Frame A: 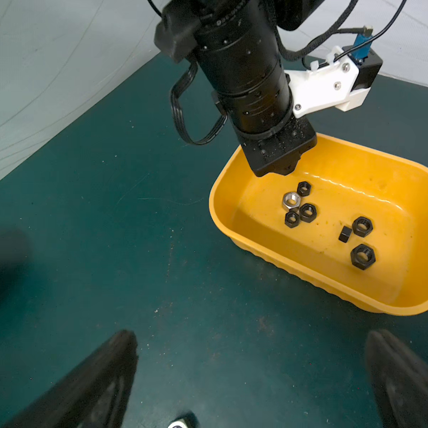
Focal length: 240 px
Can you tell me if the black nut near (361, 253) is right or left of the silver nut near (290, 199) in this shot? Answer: right
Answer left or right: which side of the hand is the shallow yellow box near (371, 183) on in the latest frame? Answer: right
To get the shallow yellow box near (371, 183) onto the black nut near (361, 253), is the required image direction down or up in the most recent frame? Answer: down
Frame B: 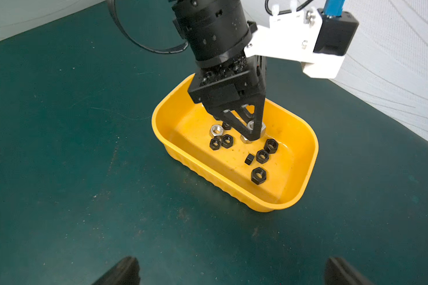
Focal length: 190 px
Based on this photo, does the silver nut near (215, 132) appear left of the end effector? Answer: yes
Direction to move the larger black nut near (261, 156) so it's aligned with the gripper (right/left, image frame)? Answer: left
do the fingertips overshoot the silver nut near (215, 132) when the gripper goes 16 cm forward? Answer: no
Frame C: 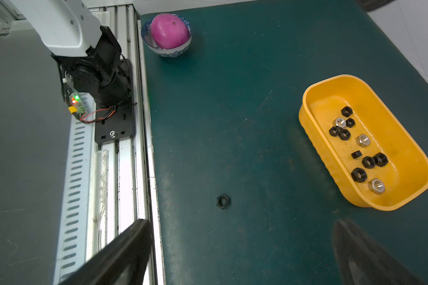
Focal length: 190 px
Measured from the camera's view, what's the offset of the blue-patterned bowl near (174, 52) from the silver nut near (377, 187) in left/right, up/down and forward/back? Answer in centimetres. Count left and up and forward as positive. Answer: [+43.1, +27.5, +5.4]
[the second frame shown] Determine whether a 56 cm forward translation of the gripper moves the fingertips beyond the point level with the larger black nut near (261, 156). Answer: yes
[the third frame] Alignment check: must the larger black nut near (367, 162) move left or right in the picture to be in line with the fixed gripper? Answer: left
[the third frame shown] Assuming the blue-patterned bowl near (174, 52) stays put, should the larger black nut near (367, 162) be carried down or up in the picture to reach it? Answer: up
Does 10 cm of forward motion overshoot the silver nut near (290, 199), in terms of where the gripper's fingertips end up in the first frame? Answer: no
